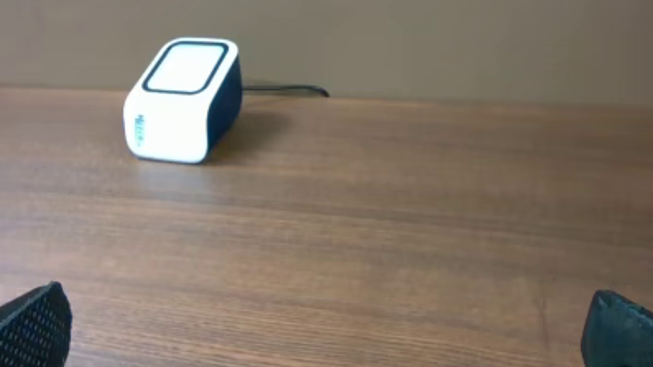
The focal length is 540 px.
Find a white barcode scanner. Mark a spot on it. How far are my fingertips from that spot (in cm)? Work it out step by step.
Where the fingertips would meet: pixel (326, 314), depth ≈ 9.5 cm
White barcode scanner: pixel (185, 97), depth ≈ 50.0 cm
Ahead = object depth − fingertip depth = 50.0 − 9.5 = 40.5 cm
Right of the fingertips ≈ -13.3 cm
Down from the fingertips ≈ -5.4 cm
Distance = √(ahead² + right² + down²) = √(40.5² + (-13.3)² + (-5.4)²) = 43.0 cm
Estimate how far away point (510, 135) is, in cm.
53.4
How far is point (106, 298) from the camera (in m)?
0.35
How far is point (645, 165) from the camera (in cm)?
47.6
